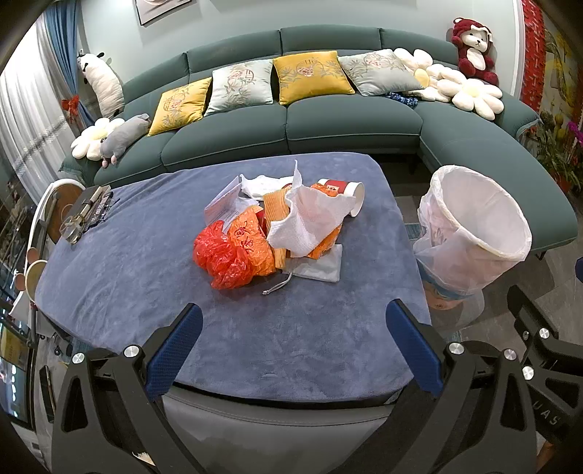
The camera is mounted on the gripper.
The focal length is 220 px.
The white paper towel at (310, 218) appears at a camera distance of 37.8 cm.
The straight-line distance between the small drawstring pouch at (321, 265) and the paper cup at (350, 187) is 15.8 cm.
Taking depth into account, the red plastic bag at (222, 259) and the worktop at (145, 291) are 21.4 cm apart.
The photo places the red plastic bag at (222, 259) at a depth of 34.1 cm.
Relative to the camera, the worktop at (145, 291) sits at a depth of 38.3 cm.
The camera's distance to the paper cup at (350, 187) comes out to 40.5 cm.
